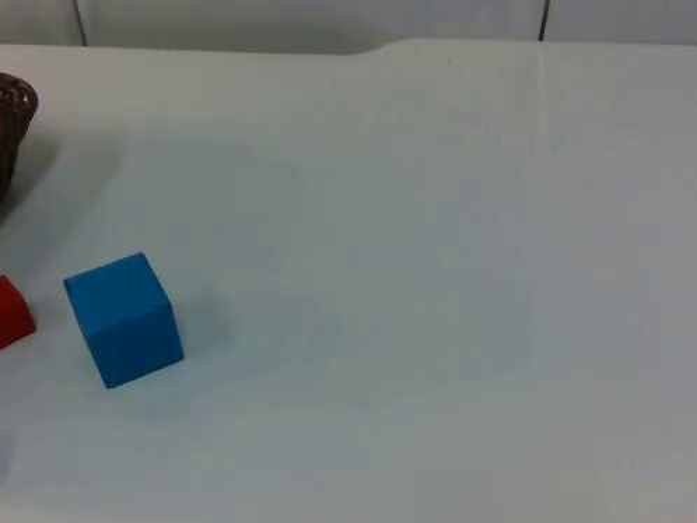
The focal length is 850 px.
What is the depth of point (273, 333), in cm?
51.7
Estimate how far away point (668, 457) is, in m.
0.446
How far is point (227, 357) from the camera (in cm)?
50.7
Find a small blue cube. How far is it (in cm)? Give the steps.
Pixel: (119, 301)
Endpoints: (105, 266), (147, 372)
Apparent span = √((147 − 105)² + (372 − 266)²) = 114 px
True span ≈ 6.6 cm
Depth = focal length × true span / apparent span = 850 × 6.6 / 114 = 49.2 cm
